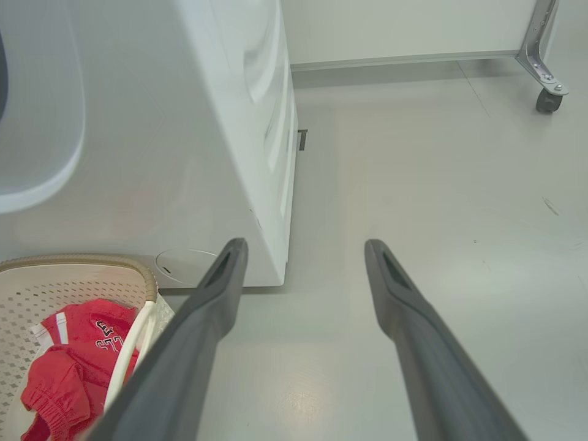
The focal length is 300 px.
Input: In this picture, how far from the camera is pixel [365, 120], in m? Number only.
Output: 0.692
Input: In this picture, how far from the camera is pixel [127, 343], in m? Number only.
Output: 0.257
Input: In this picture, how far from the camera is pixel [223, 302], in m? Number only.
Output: 0.079
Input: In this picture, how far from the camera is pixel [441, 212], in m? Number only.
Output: 0.503
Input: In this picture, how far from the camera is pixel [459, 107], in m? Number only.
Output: 0.690
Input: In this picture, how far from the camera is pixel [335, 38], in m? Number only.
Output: 0.709
